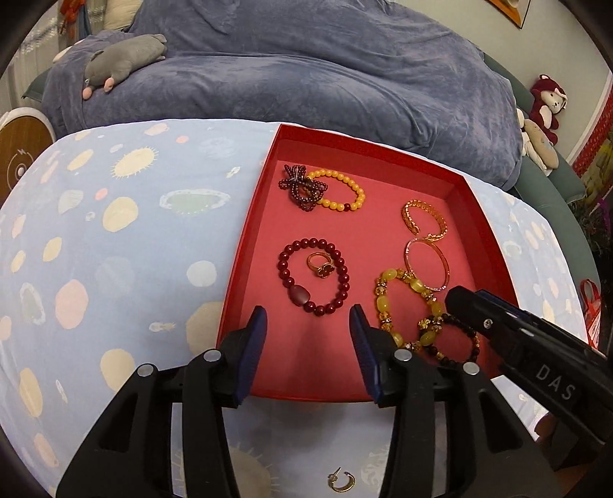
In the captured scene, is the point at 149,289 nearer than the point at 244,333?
No

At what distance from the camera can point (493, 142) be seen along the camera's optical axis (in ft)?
2.413

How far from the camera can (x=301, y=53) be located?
30.03 inches

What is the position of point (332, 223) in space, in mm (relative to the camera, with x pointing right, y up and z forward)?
(24, 24, 220)

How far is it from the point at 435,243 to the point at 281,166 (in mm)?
192

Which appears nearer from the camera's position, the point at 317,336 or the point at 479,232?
the point at 317,336

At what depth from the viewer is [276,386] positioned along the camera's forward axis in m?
0.135

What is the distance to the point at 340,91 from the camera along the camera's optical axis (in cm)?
62.2

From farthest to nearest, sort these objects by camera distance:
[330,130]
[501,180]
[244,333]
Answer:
1. [501,180]
2. [330,130]
3. [244,333]

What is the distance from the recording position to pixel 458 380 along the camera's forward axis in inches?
2.40

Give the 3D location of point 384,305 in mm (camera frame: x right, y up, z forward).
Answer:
(61, -44, 175)

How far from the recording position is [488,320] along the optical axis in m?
0.093

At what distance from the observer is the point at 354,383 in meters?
0.143

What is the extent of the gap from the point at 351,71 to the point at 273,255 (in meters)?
0.925

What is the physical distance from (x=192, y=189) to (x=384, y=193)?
0.214m

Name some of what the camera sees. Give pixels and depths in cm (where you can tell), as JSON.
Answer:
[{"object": "gold cuff", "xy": [440, 217], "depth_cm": 25.3}, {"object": "red tray", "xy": [479, 214], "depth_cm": 21.7}, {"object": "yellow bead bracelet", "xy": [354, 187]}, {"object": "small gold hoop earring", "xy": [341, 480]}, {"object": "blue blanket-covered sofa", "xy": [307, 76], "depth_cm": 62.1}, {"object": "yellow stone bracelet", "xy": [384, 306]}]

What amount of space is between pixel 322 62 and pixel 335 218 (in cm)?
89.5

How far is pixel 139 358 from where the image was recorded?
0.122 meters
